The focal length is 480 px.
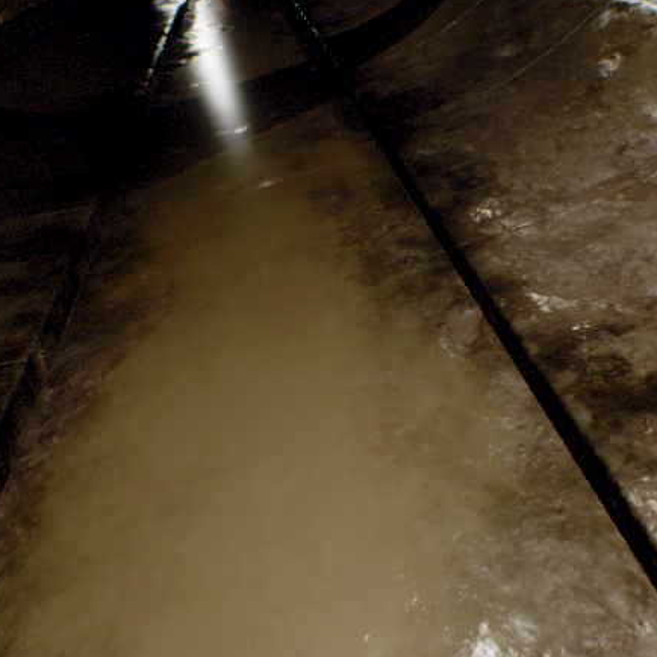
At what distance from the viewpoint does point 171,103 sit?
4.50 m

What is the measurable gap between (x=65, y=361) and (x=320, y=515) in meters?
1.31

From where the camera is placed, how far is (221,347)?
1.84 metres

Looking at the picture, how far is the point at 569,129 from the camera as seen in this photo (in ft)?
6.97

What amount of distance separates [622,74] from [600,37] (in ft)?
1.27

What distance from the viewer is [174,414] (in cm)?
163

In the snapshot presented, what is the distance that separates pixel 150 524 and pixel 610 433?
1.22 m

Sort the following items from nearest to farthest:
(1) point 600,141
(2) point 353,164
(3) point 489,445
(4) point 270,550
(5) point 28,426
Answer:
(4) point 270,550 < (3) point 489,445 < (5) point 28,426 < (1) point 600,141 < (2) point 353,164

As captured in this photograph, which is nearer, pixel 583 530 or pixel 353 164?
pixel 583 530

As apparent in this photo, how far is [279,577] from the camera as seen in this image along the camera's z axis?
1.15 meters

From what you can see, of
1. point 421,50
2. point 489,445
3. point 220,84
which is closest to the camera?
point 489,445

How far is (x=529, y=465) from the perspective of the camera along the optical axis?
1231 mm

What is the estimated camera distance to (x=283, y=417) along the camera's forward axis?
152cm

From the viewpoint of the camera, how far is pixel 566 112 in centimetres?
221

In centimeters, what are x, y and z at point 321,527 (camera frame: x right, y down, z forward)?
(-2, 51, 123)

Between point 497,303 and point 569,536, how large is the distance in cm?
72

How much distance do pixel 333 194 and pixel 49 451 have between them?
1742 millimetres

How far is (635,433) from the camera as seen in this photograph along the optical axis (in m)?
1.09

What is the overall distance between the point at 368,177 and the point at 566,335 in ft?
5.20

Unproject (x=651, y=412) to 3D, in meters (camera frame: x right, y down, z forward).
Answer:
(0.77, 0.20, 1.12)

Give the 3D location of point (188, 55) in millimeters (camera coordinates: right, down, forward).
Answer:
(-1651, -3227, 5929)

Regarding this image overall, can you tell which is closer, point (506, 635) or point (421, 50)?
point (506, 635)

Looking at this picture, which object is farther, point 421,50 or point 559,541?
point 421,50
